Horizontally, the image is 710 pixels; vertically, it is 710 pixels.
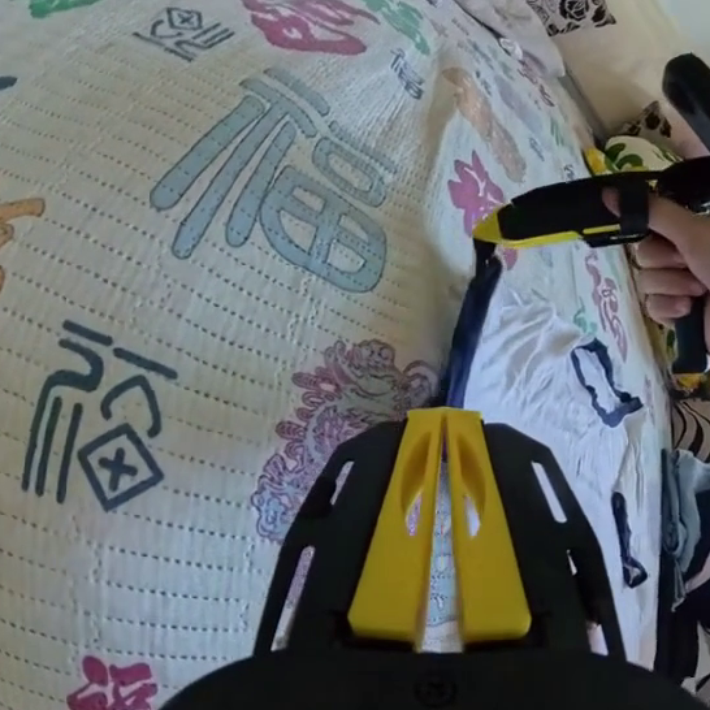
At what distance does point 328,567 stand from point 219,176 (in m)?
0.211

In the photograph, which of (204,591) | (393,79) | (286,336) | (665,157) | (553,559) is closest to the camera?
(553,559)

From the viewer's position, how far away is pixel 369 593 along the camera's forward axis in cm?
6.2

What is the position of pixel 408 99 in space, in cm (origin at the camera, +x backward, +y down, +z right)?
(-35.3, -28.3, 4.3)

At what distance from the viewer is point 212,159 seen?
198 mm

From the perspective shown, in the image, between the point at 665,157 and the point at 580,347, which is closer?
the point at 580,347

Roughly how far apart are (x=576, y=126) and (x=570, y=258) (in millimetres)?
930

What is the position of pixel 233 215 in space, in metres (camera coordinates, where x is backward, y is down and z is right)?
(-0.201, -0.079, -0.071)

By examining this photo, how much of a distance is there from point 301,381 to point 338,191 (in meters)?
0.143

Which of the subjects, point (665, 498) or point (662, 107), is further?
point (662, 107)

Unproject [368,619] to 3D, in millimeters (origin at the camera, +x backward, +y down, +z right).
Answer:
(-57, 49, 0)

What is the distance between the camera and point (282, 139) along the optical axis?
23.6 centimetres

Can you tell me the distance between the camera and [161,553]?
13.5 cm

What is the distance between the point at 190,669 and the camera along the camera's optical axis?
11.9 cm

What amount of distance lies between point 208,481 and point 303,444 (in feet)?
0.174

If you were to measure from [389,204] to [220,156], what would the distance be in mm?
135

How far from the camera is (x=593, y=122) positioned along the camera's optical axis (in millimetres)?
1264

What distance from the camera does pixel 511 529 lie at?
0.226ft

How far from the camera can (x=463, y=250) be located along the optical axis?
0.323 meters

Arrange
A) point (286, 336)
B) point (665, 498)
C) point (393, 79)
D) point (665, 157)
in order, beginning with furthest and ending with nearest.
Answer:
point (665, 157)
point (665, 498)
point (393, 79)
point (286, 336)

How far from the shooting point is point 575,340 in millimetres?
400

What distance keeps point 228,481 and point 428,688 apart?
5.52 inches

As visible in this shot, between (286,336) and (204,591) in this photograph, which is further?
(286,336)
